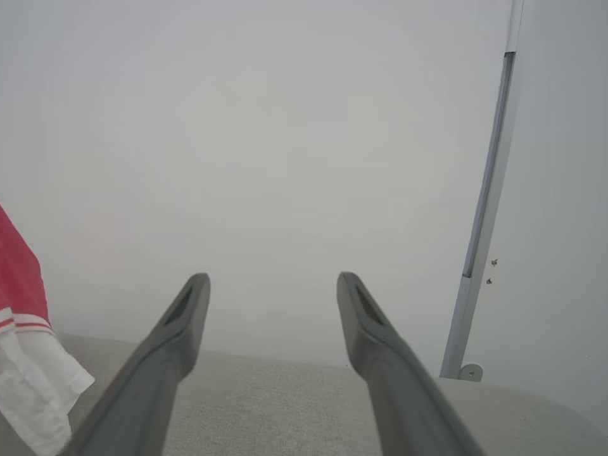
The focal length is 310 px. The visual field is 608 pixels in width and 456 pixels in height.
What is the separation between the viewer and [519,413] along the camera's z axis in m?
0.41

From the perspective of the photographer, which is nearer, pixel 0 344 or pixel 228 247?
pixel 0 344

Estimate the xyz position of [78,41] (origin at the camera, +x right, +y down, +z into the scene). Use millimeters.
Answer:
(-387, -324, 486)

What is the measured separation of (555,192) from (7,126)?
984 millimetres

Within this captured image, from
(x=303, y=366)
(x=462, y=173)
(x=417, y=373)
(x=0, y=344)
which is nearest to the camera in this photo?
(x=417, y=373)

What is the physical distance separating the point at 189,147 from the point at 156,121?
0.07 m

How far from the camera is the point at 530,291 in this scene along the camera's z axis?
23.91 inches

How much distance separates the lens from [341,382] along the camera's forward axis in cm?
42.6

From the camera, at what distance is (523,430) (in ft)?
1.25

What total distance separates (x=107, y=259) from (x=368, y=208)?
492 mm

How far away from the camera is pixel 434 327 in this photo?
1.989ft

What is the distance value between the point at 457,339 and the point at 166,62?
28.15 inches

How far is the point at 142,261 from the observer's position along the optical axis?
56.0cm

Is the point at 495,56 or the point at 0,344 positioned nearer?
the point at 0,344

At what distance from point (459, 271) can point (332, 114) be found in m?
0.35

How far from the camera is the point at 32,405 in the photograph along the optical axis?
0.23m

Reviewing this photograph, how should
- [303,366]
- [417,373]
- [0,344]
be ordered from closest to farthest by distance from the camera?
[417,373]
[0,344]
[303,366]

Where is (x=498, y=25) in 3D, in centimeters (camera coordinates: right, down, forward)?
(30.4, -31.8, 51.4)

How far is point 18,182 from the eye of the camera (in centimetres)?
52.3

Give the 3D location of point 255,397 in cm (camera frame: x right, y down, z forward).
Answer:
(-5.8, 20.3, 36.9)

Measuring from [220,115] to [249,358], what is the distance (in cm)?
39.3

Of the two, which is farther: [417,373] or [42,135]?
[42,135]

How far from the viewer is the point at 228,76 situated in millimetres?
508
